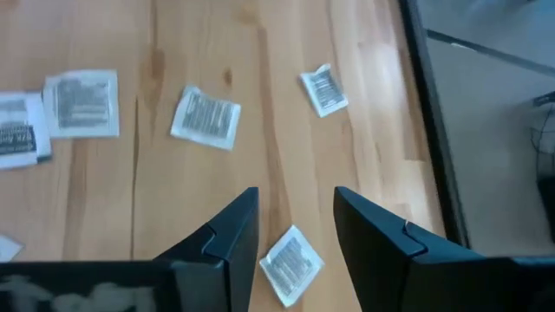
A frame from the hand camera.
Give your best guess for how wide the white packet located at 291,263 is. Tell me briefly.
0.052 m, roughly.

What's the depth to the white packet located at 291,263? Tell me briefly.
Looks like 0.267 m.

